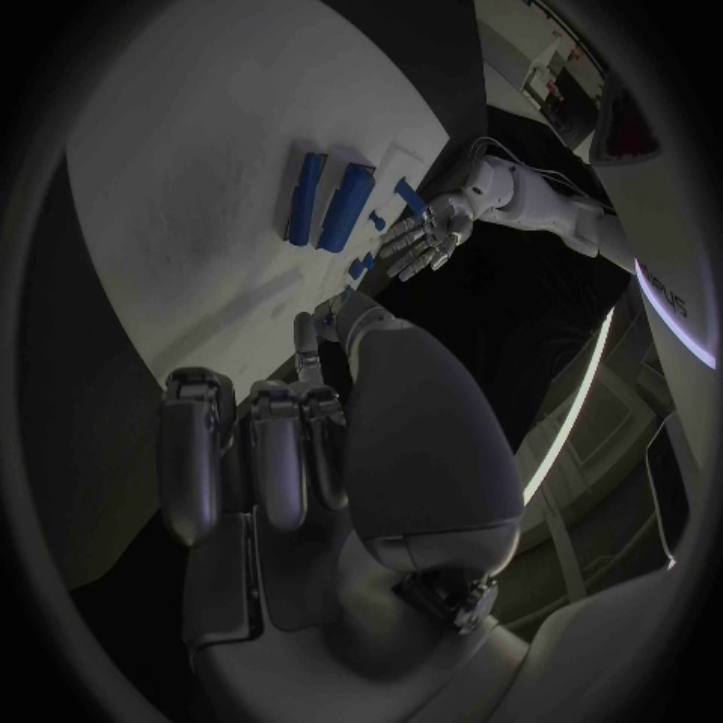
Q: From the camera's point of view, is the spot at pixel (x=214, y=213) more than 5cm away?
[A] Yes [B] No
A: [A]
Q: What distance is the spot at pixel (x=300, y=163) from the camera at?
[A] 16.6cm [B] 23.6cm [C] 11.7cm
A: [C]
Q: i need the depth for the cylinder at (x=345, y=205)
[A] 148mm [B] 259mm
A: [A]
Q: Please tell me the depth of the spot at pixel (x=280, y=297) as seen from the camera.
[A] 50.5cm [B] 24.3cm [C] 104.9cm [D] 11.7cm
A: [B]
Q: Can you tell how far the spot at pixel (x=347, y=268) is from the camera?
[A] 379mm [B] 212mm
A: [A]
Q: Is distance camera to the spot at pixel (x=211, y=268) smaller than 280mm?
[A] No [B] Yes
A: [B]
